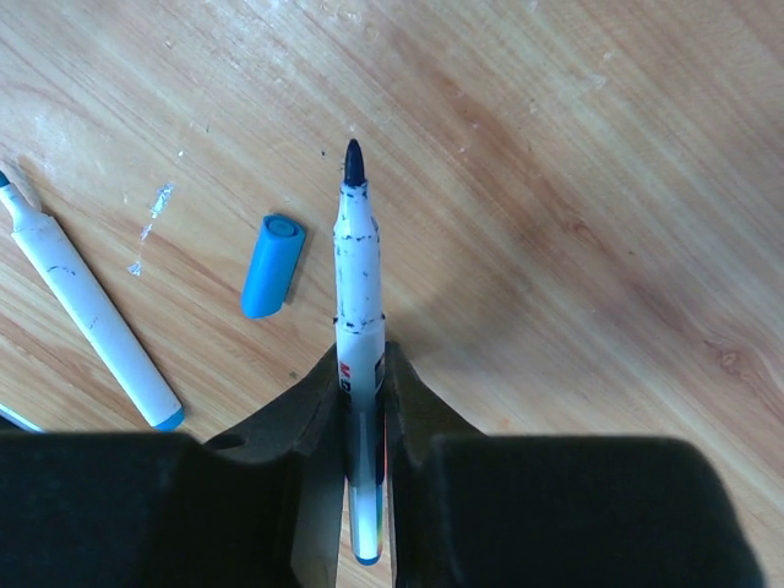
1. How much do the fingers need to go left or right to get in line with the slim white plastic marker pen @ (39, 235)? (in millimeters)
107 mm left.
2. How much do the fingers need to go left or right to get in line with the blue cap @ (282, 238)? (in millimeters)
22 mm left.
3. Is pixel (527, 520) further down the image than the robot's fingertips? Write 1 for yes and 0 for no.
1.
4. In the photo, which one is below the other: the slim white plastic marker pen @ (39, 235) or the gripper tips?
The gripper tips.
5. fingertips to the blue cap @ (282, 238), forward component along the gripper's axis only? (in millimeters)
12 mm.
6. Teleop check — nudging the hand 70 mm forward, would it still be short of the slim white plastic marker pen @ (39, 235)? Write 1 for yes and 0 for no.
0
